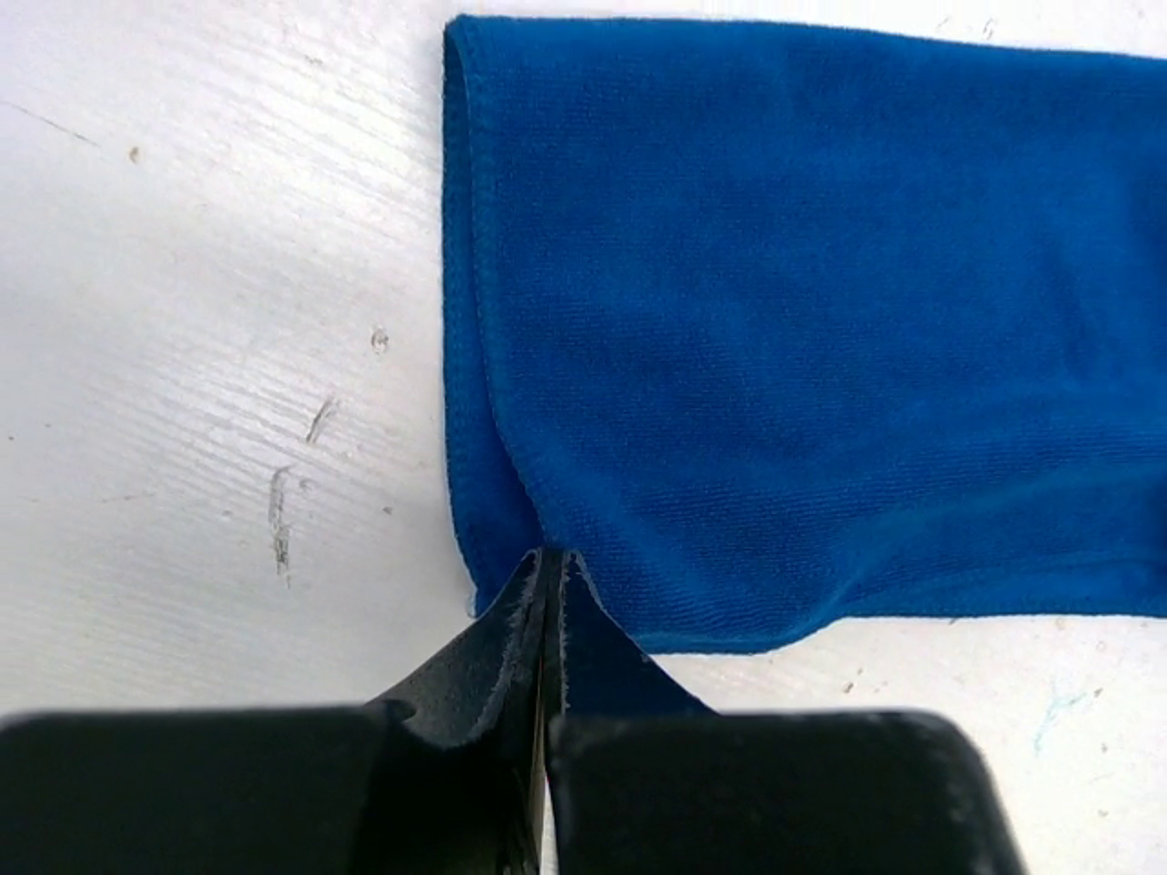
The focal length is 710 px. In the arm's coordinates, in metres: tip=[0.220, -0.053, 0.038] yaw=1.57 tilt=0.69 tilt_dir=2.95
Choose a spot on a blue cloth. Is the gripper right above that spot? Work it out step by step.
Blue cloth: at (808, 296)
Spot straight below the gripper: (546, 532)
Error right in the picture ≈ 0.066 m
Error up in the picture ≈ 0.056 m
Picture right, in the arm's axes = (cos(yaw), sin(yaw)) = (cos(1.57), sin(1.57)) = (0.001, 1.000)
Picture up, in the arm's axes = (-sin(yaw), cos(yaw)) = (-1.000, 0.001)
Move = error right * picture right + error up * picture up = 0.066 * (0.001, 1.000) + 0.056 * (-1.000, 0.001) = (-0.056, 0.066) m
Goal = tip + move = (0.220, -0.053) + (-0.056, 0.066) = (0.164, 0.013) m
Length of the move = sqrt((-0.056)^2 + 0.066^2) = 0.087 m
Lined up (within 0.02 m)? 0.087 >= 0.02, so no
